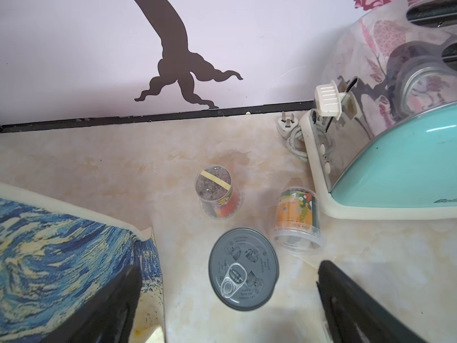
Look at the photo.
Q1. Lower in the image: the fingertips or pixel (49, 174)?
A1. The fingertips are lower in the image.

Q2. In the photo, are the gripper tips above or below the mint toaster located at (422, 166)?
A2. In the photo, the gripper tips are below the mint toaster located at (422, 166).

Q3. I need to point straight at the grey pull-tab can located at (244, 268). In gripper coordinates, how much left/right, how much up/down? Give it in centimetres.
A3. Shift 1.3cm right and 9.0cm down.

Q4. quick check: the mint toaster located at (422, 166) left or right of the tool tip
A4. Confirmed: right.

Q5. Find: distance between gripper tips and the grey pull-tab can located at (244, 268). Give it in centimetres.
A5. I'd put it at 11.7cm.

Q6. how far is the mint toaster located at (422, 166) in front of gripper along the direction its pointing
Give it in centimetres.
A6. Looks like 10.2cm.

